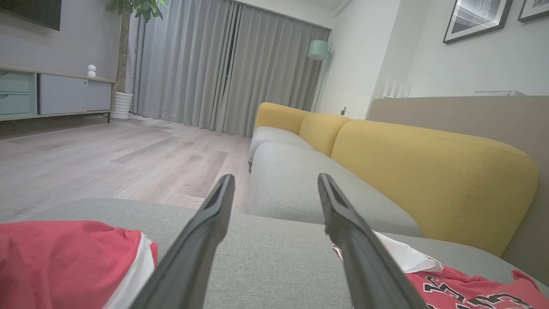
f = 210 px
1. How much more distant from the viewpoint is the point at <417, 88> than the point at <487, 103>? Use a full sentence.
The point at <417, 88> is farther from the camera than the point at <487, 103> by 0.77 metres.
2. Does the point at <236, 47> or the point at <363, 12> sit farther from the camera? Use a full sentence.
Of the point at <236, 47> and the point at <363, 12>, the one farther from the camera is the point at <236, 47>.
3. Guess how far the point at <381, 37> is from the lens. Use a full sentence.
Relative to the camera, the point at <381, 37> sits at a depth of 1.86 metres.
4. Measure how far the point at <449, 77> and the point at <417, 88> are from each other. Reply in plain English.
Straight-line distance, the point at <449, 77> to the point at <417, 88>: 0.28 metres.
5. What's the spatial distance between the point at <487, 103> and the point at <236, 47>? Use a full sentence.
Measured in 3D, the distance from the point at <487, 103> to the point at <236, 47> is 3.25 metres.
